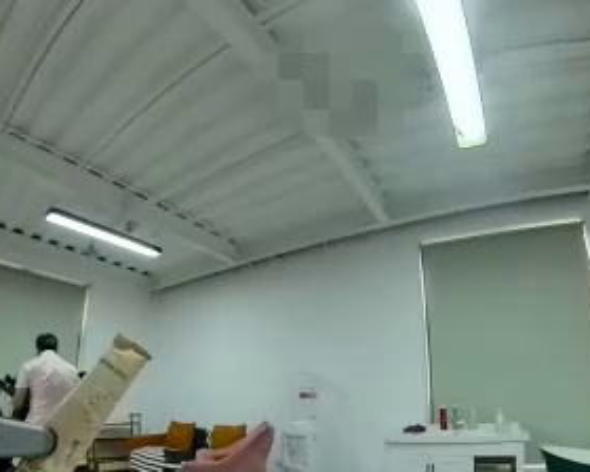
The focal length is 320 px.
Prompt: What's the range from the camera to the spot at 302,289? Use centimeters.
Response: 422 centimeters.

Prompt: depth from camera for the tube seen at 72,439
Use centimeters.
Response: 29 centimeters.

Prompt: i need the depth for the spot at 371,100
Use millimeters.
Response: 2203 millimeters.

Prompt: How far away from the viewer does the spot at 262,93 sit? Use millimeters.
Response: 2632 millimeters.

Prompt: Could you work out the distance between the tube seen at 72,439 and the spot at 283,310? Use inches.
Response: 158 inches.

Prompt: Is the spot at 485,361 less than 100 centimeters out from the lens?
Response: Nope.

